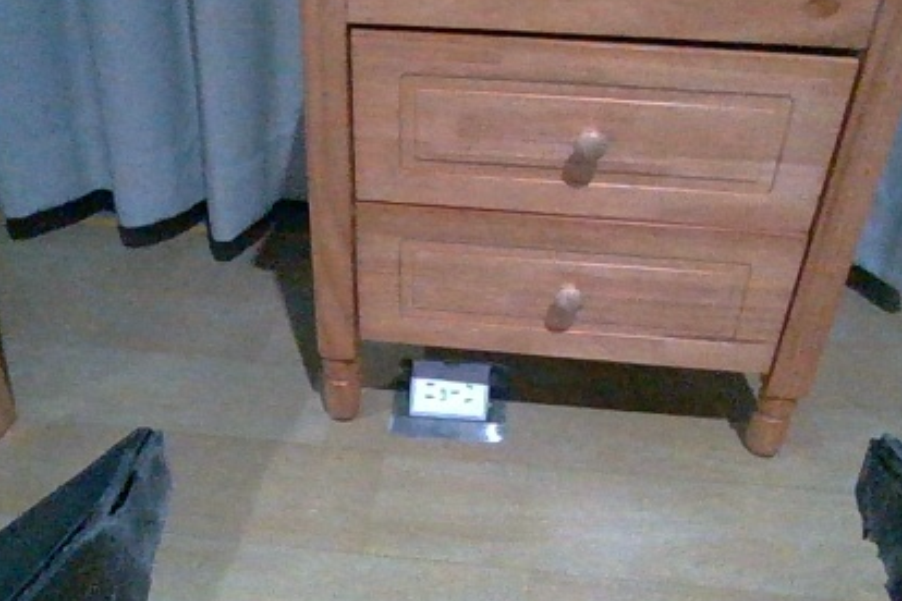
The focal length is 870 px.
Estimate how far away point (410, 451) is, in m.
0.841
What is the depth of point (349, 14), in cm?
60.4
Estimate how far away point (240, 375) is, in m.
0.933
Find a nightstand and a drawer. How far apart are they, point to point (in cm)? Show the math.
Nightstand: pixel (611, 81), depth ~ 61.9 cm
Drawer: pixel (591, 129), depth ~ 63.8 cm
Offset in the image plane ~ 3.3 cm
Depth offset = 63.8 - 61.9 = 1.9 cm
Straight-line distance = sqrt(offset in the image plane**2 + depth offset**2) = sqrt(3.3**2 + 1.9**2) = 3.8 cm
